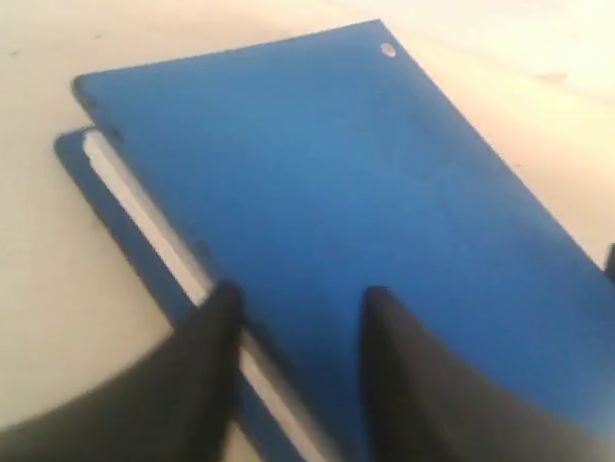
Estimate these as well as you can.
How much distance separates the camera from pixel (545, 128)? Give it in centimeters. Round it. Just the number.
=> 31
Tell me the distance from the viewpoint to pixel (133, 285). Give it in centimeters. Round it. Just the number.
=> 15
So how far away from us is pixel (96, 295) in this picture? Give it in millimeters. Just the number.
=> 149
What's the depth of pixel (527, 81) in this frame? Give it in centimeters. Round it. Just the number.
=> 33
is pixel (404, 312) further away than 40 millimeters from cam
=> Yes.
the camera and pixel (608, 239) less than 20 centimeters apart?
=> No.
